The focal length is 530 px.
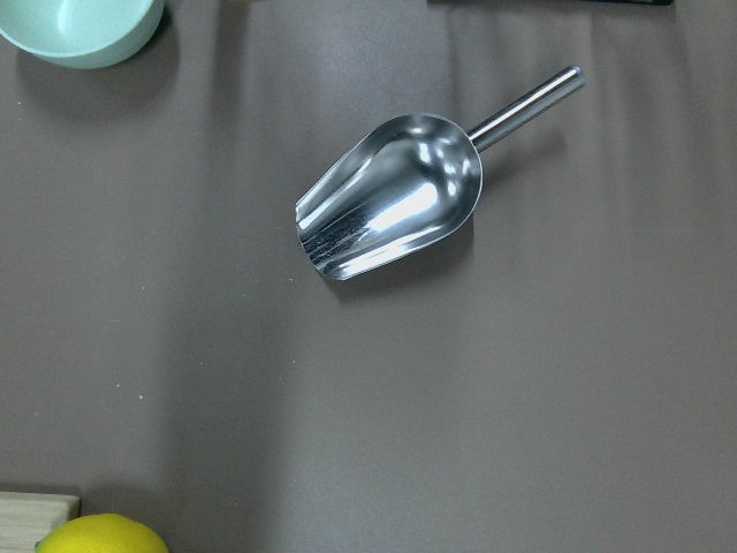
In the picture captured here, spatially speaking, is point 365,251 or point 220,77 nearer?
point 365,251

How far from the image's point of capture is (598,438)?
398mm

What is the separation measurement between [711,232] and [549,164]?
0.451 feet

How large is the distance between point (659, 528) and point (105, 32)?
0.579 m

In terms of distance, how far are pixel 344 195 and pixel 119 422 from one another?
0.786ft

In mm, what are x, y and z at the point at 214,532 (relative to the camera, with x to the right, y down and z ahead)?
(-113, 188, 388)

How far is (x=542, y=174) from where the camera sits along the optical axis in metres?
0.427

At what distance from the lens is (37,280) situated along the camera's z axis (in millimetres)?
414

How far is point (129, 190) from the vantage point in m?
0.424

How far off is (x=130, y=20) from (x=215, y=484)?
37.5cm

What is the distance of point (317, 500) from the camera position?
1.284 feet

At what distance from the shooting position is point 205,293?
0.413 metres

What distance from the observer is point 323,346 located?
0.407 metres

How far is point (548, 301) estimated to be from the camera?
41.3 cm

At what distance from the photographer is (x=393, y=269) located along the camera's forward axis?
1.364 feet

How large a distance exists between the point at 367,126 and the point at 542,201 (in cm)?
15.3

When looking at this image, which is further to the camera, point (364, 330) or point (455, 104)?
point (455, 104)

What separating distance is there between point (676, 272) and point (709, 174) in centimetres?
8.7

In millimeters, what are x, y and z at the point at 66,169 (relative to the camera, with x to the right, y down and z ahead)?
(-244, -84, 427)

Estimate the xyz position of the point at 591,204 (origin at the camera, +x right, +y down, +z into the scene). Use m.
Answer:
(0.176, -0.056, 0.424)
